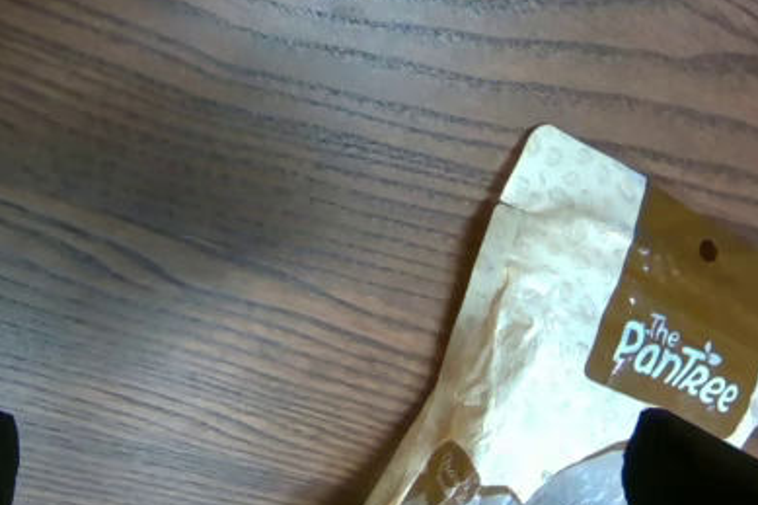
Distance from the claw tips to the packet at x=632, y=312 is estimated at 142 mm.
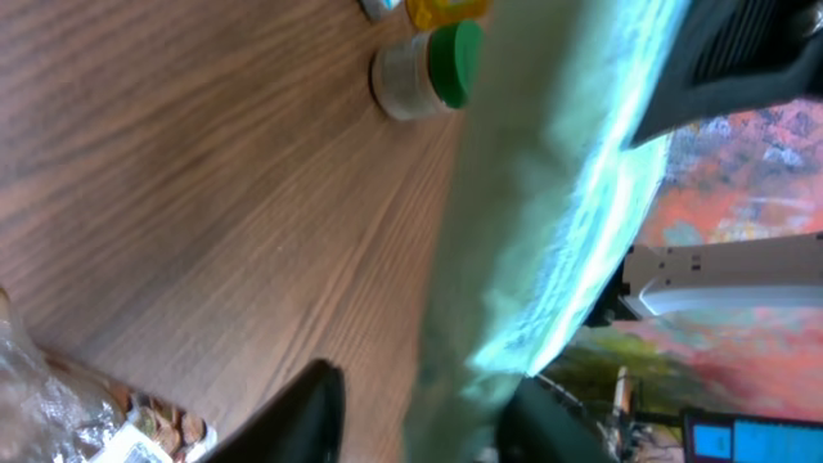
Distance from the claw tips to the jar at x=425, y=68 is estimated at 279 mm.
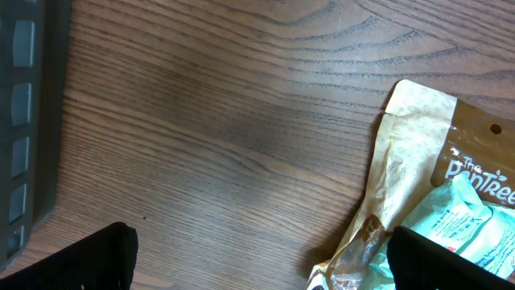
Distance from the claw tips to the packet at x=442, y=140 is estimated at 173 mm.
